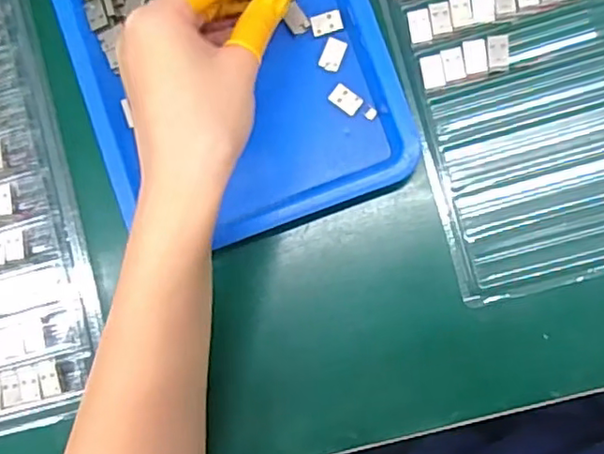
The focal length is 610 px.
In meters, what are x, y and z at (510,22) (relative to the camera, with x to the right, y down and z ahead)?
(0.119, -0.116, 0.344)

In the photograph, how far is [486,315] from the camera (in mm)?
346

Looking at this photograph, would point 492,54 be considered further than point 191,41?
Yes

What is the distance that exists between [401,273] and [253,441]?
0.426 feet

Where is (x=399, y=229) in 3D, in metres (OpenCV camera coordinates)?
(0.058, 0.001, 0.359)

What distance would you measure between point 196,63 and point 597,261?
240 mm

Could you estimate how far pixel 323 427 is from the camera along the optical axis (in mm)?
358

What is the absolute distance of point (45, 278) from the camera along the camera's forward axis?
38.1 centimetres

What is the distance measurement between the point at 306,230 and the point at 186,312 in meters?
0.098

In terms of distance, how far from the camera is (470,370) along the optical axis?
347 millimetres

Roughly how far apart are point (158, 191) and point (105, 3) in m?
0.160

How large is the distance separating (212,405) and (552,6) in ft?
0.983

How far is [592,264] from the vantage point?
338 millimetres

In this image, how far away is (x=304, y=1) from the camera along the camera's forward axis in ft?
1.201

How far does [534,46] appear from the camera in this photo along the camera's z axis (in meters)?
0.341

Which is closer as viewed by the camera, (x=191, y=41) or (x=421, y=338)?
(x=191, y=41)

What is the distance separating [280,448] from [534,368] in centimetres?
15.3

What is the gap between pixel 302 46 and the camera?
36.6 cm

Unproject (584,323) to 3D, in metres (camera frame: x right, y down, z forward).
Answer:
(0.159, 0.054, 0.337)

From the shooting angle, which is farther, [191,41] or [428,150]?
[428,150]

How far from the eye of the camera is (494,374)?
0.344 m
